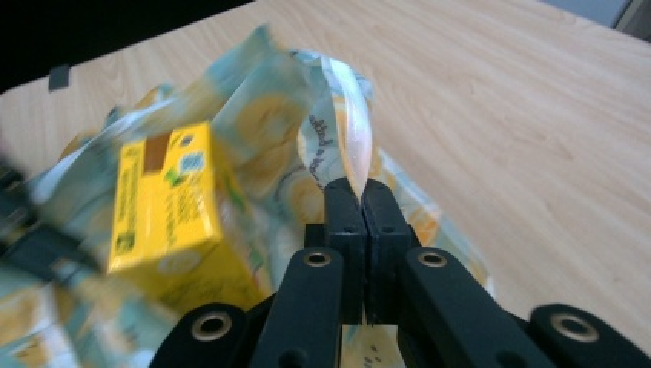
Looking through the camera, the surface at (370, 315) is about 3 inches away.
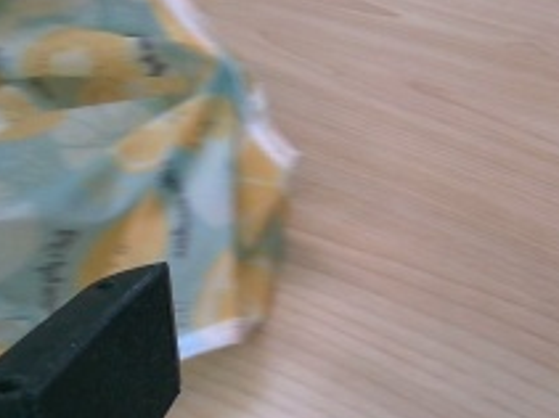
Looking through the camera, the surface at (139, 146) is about 8 inches away.
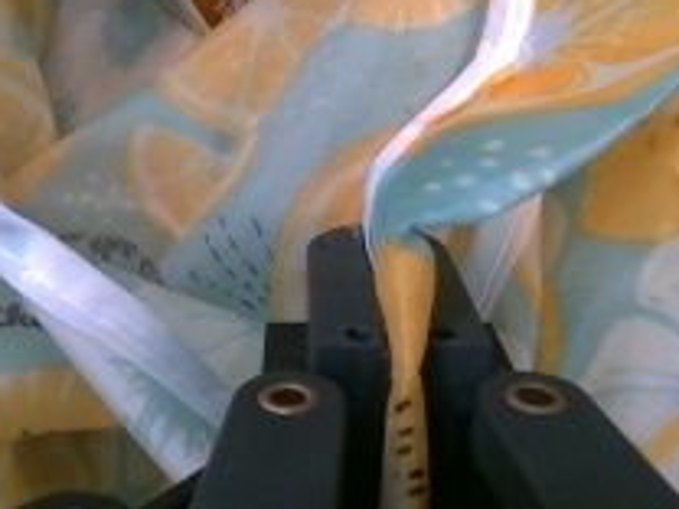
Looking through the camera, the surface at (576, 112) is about 3 inches away.
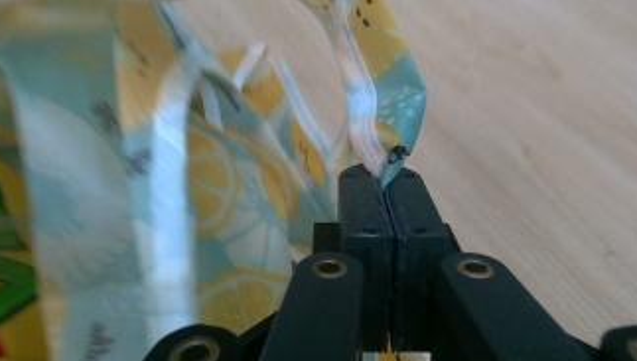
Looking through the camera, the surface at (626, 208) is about 7 inches away.
